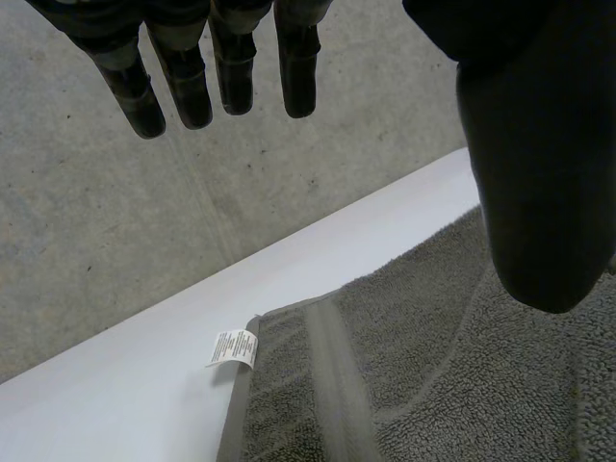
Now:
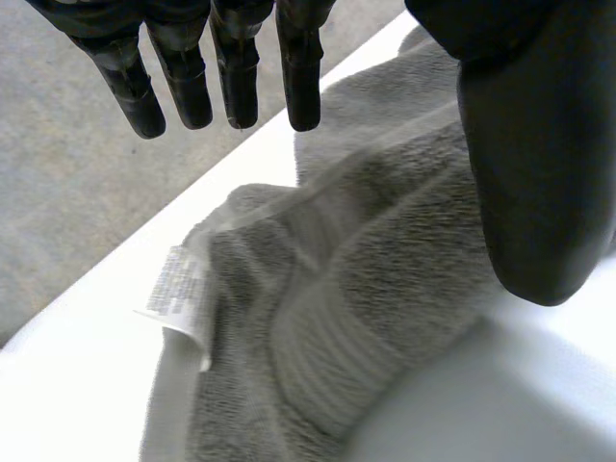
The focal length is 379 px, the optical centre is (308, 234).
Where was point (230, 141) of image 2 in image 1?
[193, 274]
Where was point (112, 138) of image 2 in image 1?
[70, 251]
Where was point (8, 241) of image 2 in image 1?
out of view
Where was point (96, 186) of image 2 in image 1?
[35, 297]
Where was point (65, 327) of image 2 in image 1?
out of view
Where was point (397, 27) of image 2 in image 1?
[375, 202]
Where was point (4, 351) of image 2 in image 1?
out of view
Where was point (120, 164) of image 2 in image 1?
[70, 278]
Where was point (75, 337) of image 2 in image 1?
out of view
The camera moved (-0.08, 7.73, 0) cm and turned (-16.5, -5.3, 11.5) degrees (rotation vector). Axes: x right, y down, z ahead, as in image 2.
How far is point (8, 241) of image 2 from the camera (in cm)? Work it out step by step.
Same point in image 1: out of view, so can't triangulate
Depth ~ 56.5 cm
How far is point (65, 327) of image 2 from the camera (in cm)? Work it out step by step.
Same point in image 1: out of view, so can't triangulate
Depth ~ 47.1 cm
